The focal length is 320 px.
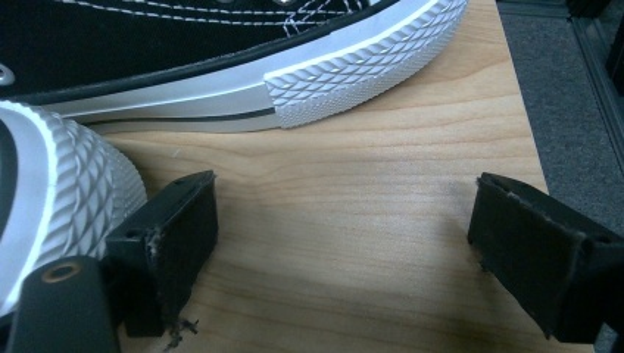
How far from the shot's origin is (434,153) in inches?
4.49

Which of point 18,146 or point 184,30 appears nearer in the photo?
point 18,146

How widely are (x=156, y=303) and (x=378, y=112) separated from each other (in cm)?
9.7

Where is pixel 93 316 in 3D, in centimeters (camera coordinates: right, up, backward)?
(-3.0, -1.9, -4.4)

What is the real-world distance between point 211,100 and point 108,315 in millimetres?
70

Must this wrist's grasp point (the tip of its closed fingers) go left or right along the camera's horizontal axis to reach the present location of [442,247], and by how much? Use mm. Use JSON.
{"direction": "right", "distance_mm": 31}

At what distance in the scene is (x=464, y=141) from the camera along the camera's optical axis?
116mm

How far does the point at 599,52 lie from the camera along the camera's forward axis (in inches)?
36.52

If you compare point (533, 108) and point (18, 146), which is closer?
point (18, 146)

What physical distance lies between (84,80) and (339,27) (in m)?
0.073

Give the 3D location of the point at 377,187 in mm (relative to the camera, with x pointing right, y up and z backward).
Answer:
(22, -4, -108)

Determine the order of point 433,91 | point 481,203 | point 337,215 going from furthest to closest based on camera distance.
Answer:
point 433,91
point 337,215
point 481,203

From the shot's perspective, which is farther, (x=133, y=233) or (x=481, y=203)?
(x=481, y=203)

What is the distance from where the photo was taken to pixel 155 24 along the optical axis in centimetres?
8.9

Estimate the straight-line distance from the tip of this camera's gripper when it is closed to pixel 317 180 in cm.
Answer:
0.9

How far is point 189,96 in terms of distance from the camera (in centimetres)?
9.7

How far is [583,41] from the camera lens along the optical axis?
950 mm

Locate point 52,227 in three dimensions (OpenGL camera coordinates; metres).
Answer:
(-0.050, -0.010, -0.062)

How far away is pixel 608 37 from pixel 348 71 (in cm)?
128.1

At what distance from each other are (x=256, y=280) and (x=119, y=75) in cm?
7.0

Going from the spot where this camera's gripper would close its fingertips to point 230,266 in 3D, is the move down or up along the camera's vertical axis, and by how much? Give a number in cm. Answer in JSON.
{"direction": "down", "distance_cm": 2.1}

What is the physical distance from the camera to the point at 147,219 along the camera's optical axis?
0.063m

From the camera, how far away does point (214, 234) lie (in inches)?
3.74

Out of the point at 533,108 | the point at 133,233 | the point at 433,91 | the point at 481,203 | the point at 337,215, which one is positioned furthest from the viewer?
the point at 533,108

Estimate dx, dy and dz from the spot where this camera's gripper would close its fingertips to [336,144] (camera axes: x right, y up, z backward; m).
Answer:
(0.000, 0.018, -0.004)

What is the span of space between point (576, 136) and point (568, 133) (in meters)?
0.017

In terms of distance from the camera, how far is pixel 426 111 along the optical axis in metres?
0.123
